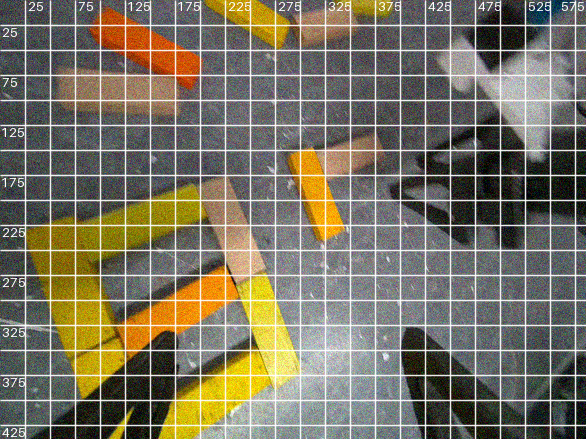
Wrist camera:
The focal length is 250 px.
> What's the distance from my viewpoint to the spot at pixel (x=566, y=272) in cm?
~40 cm
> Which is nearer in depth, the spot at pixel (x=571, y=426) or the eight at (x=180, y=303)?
the eight at (x=180, y=303)
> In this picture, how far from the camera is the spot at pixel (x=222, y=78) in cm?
~25 cm
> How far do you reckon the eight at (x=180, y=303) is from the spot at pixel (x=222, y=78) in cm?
~21 cm
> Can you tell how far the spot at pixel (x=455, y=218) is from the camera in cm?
~20 cm
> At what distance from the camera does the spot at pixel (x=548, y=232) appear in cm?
~40 cm
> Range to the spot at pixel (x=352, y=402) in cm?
~25 cm
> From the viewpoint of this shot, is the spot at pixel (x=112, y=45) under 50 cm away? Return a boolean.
true
